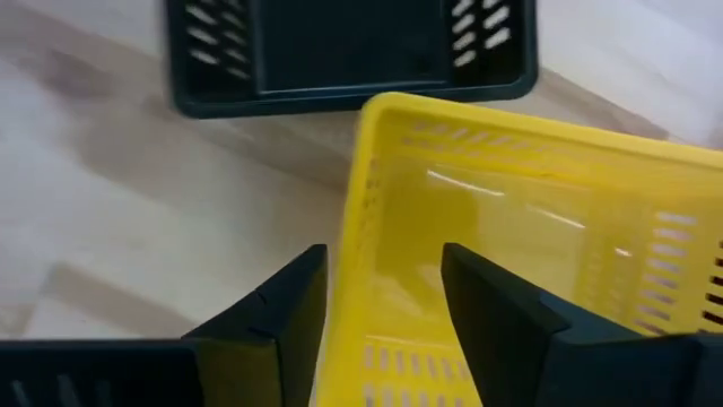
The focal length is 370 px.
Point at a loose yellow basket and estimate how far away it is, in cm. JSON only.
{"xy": [542, 260], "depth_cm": 17.9}
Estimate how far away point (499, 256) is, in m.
0.178
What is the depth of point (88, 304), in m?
0.178
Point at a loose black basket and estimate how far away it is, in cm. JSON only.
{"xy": [351, 51], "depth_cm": 17.1}
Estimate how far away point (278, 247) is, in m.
0.180
